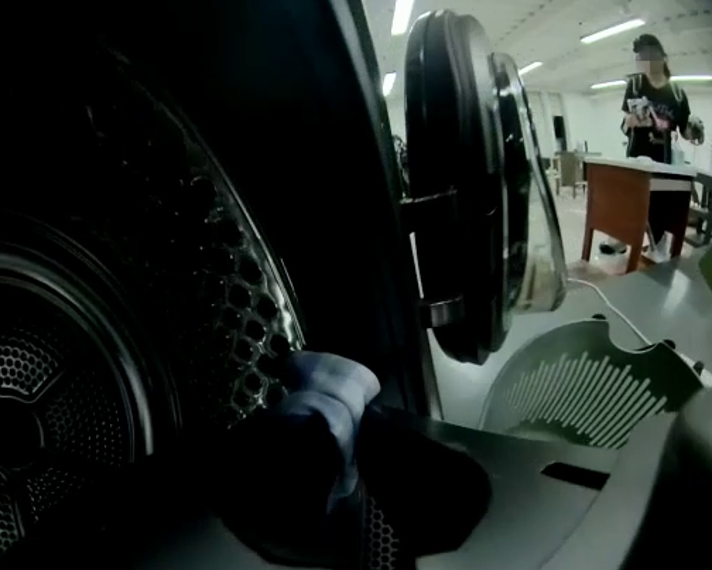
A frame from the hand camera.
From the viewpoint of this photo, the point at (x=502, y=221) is 13 centimetres away.
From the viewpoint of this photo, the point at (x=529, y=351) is 24 centimetres away.
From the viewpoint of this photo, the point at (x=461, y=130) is 11 centimetres away.
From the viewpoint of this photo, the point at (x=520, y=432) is 32 centimetres away.
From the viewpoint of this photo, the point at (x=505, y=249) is 14 centimetres away.
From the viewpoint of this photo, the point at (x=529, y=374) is 26 centimetres away.
